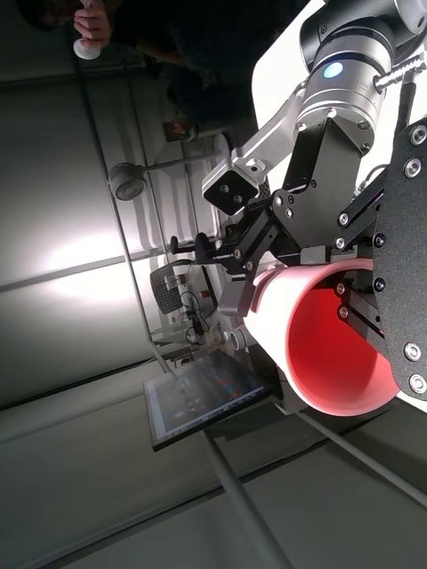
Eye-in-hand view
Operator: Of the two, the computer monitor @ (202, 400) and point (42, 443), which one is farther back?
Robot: point (42, 443)
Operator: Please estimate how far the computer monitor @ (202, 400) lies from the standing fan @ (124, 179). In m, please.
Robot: about 2.02 m
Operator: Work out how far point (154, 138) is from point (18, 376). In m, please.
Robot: about 2.36 m
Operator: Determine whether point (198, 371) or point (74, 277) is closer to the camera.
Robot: point (198, 371)
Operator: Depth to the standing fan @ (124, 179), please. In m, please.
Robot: about 2.61 m
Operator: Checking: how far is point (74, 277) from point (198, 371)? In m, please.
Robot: about 1.99 m
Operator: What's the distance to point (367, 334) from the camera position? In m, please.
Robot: about 0.13 m
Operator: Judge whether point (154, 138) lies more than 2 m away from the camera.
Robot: yes
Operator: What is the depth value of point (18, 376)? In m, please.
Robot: about 2.92 m
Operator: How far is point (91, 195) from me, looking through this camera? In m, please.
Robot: about 2.94 m
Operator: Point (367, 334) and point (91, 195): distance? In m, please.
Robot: about 3.11 m
